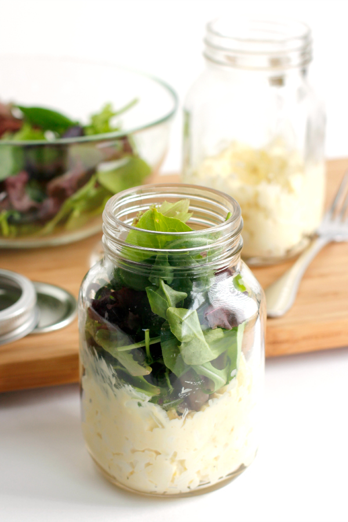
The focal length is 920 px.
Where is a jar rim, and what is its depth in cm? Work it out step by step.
Location: (258, 43)
Edges: (205, 40), (311, 45)
Size in the image = √((311 − 205)² + (45 − 40)²) = 106 px
Physical size ≈ 7.2 cm
Depth = focal length × physical size ÷ size in the image = 920 × 7.2 ÷ 106 = 62.5 cm
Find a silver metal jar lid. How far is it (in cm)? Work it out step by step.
Location: (54, 307)
Edges: (52, 285), (55, 329)
Size in the image = √((55 − 52)² + (329 − 285)²) = 44 px
Physical size ≈ 2.9 cm
Depth = focal length × physical size ÷ size in the image = 920 × 2.9 ÷ 44 = 60.6 cm
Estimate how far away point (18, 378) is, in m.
0.54
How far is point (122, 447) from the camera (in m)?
0.46
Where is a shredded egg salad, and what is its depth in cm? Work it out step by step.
Location: (267, 194)
Edges: (218, 153), (312, 232)
Size in the image = √((312 − 218)² + (232 − 153)²) = 123 px
Physical size ≈ 8.3 cm
Depth = focal length × physical size ÷ size in the image = 920 × 8.3 ÷ 123 = 62.1 cm
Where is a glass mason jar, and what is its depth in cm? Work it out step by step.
Location: (171, 344)
Edges: (167, 495), (171, 187)
Size in the image = √((171 − 167)² + (495 − 187)²) = 308 px
Physical size ≈ 15.3 cm
Depth = focal length × physical size ÷ size in the image = 920 × 15.3 ÷ 308 = 45.7 cm
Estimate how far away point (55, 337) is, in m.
0.56
